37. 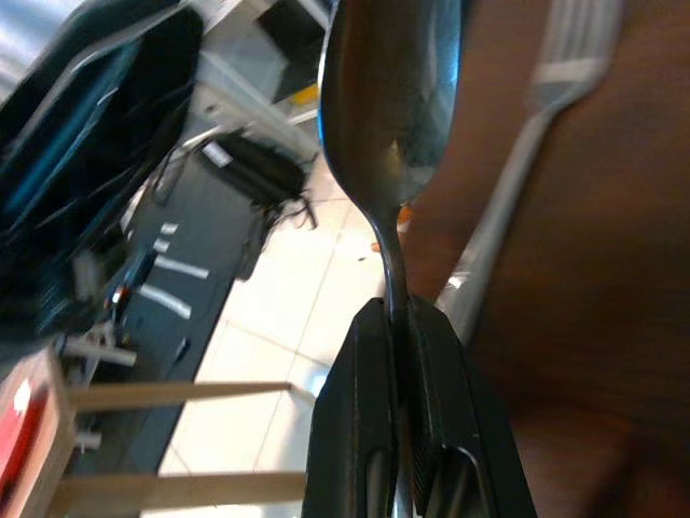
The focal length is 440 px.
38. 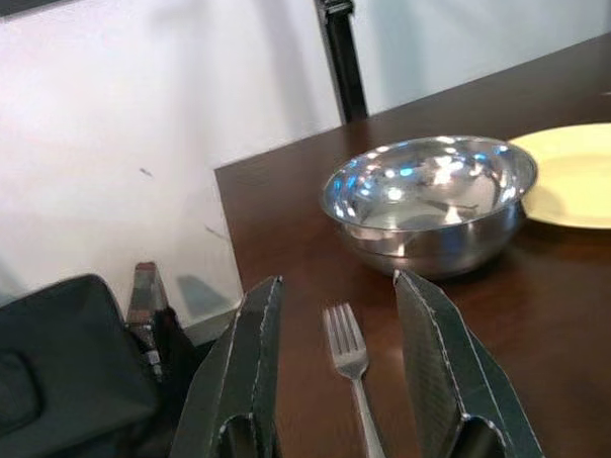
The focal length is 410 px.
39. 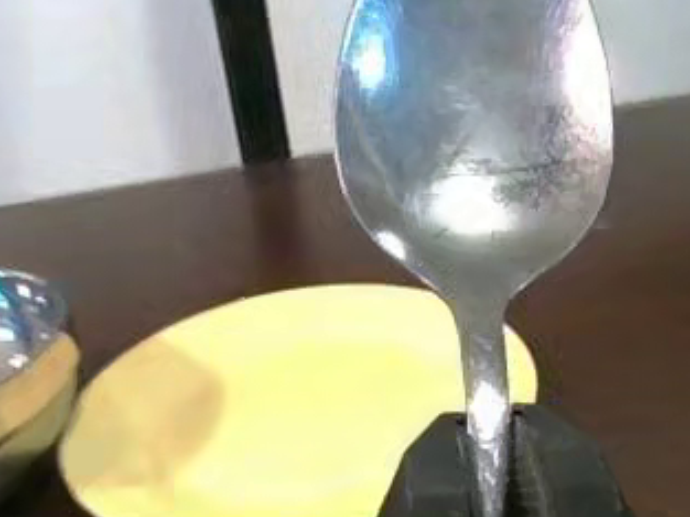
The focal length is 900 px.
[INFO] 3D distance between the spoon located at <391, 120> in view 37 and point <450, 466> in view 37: 7.9 cm
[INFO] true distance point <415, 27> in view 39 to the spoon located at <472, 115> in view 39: 1.5 cm
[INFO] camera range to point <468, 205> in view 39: 12.5 cm
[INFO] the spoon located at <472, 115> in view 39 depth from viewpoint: 12.6 cm
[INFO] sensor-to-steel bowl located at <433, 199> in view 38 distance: 35.9 cm
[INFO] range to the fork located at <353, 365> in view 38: 27.0 cm
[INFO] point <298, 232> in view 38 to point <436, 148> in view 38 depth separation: 7.2 cm
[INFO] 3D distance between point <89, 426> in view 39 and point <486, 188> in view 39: 29.8 cm
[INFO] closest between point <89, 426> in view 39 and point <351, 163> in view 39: point <351, 163> in view 39
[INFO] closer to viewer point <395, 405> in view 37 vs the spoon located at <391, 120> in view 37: point <395, 405> in view 37
